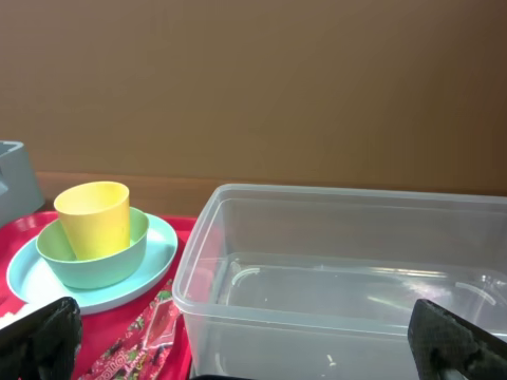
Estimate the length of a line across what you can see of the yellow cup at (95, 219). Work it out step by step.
Physical size ≈ 6.5 cm
Opposite edges: (64, 228), (129, 211)
Apparent size = √((129 − 64)² + (228 − 211)²) = 67 px
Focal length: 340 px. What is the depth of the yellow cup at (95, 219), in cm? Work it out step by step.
Distance = focal length × physical size ÷ apparent size = 340 × 6.5 ÷ 67 = 33.0 cm
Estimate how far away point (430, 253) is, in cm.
37.2
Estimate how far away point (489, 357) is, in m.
0.065
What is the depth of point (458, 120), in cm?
54.0
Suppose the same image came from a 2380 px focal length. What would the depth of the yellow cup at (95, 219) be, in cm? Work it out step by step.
Distance = focal length × physical size ÷ apparent size = 2380 × 6.5 ÷ 67 = 230.9 cm
